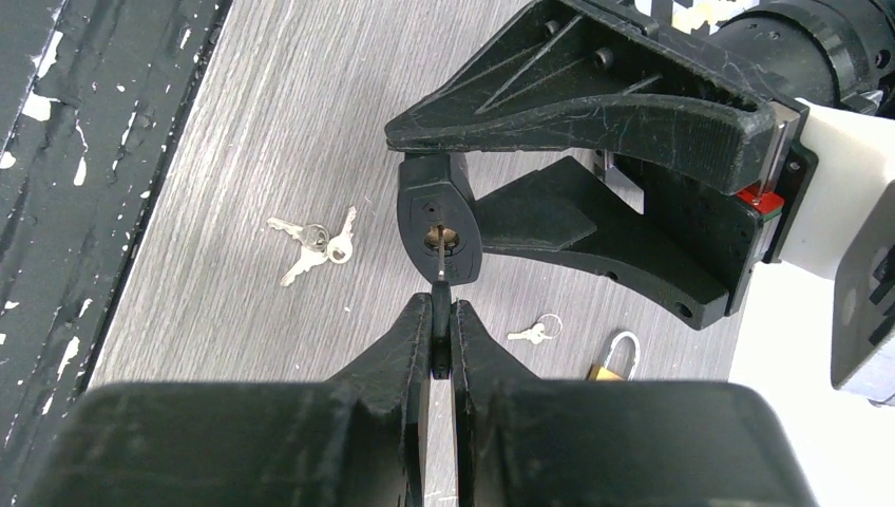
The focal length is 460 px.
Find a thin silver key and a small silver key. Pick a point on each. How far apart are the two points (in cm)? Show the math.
Thin silver key: pixel (311, 235), depth ≈ 30.1 cm
Small silver key: pixel (340, 248), depth ≈ 30.9 cm
Offset in the image plane ≈ 1.9 cm
Depth offset = 30.9 - 30.1 = 0.8 cm
Total distance = √(offset in the image plane² + depth offset²) = √(1.9² + 0.8²) = 2.1 cm
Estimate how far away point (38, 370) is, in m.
0.23
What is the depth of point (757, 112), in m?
0.10
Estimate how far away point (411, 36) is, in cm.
32.9
